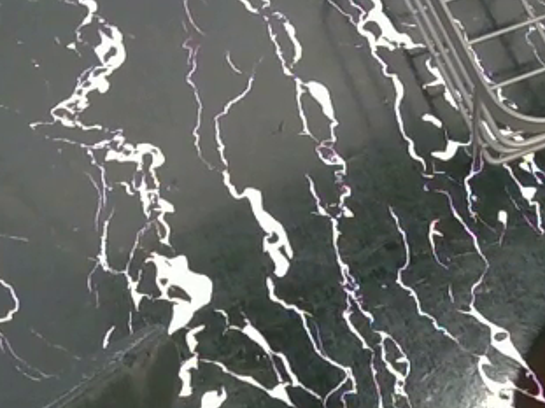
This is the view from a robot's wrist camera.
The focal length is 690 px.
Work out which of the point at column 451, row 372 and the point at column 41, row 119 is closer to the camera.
the point at column 451, row 372

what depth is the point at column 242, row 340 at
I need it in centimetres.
35.0 centimetres

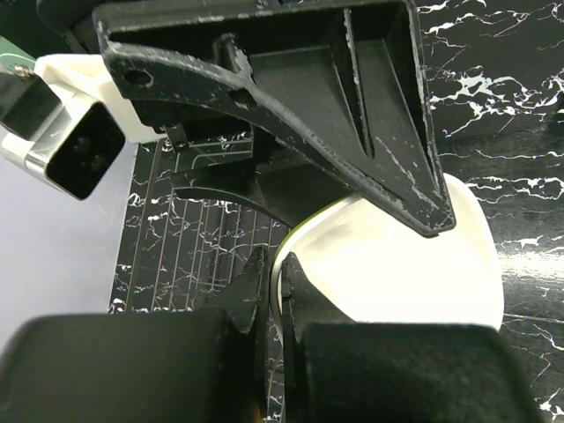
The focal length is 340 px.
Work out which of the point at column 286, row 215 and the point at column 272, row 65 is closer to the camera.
the point at column 272, row 65

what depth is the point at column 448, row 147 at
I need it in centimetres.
41.6 centimetres

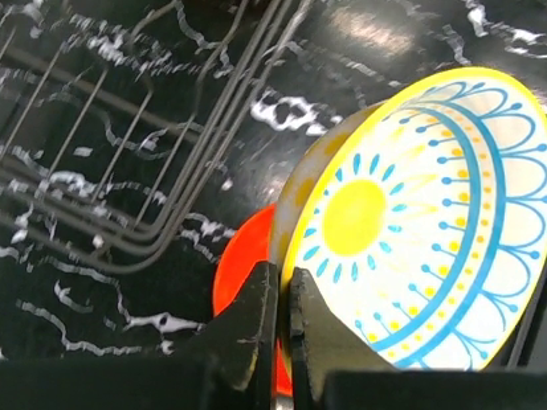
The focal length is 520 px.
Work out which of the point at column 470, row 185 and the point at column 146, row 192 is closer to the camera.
the point at column 470, row 185

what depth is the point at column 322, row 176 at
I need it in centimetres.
13.0 centimetres

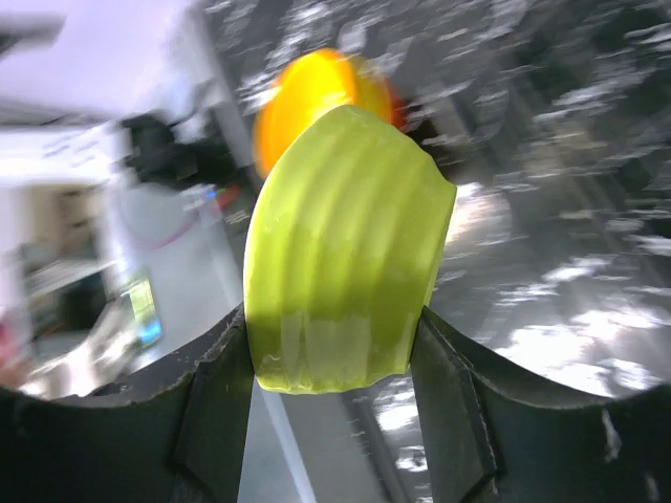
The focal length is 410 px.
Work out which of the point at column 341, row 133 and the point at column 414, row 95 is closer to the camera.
the point at column 341, row 133

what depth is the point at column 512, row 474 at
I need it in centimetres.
6.2 centimetres

